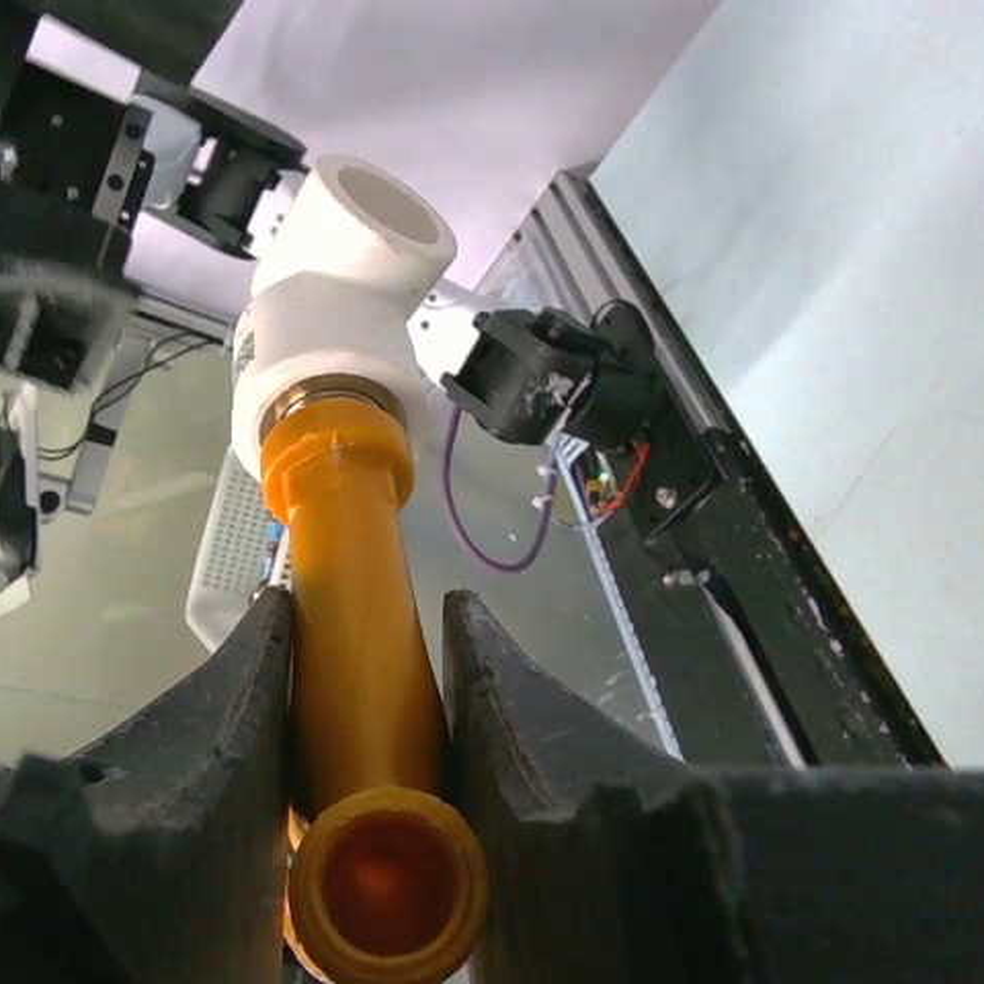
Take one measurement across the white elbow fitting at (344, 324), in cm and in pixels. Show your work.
True size ~ 3.3 cm
Edges: (249, 306), (408, 336)
Apparent size = sqrt((408 - 249)**2 + (336 - 306)**2) = 162 px
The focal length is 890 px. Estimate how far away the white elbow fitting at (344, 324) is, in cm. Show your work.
Depth = focal length * true size / apparent size = 890 * 3.3 / 162 = 18.1 cm
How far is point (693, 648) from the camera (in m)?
0.54
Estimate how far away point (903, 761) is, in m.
0.42
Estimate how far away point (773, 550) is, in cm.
51.7
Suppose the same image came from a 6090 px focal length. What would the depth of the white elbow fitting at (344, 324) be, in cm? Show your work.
Depth = focal length * true size / apparent size = 6090 * 3.3 / 162 = 124.1 cm
